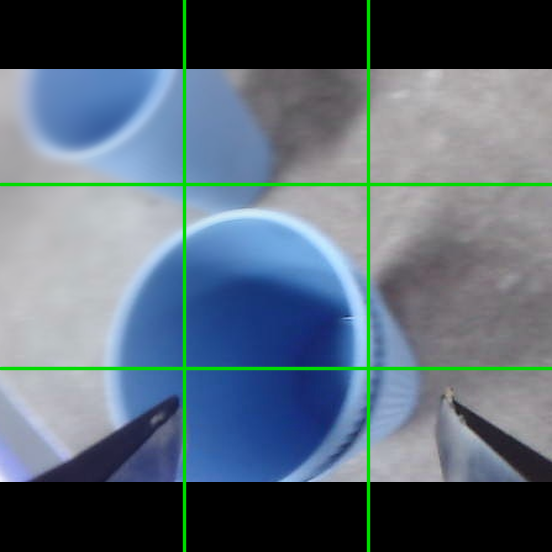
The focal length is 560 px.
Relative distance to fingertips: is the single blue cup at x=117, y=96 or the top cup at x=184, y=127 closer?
the top cup
